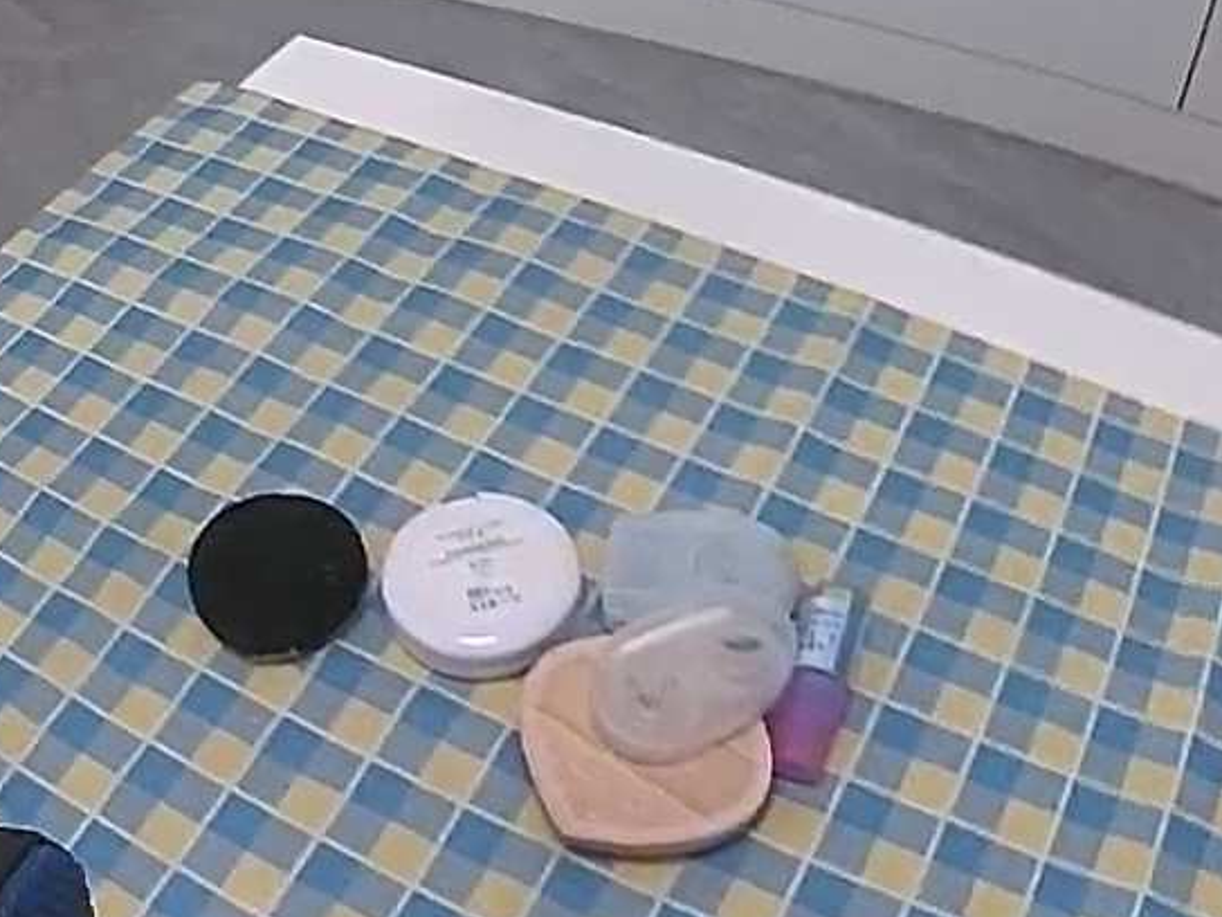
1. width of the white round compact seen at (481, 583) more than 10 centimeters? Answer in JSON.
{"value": false}
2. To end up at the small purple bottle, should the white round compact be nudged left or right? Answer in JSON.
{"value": "right"}
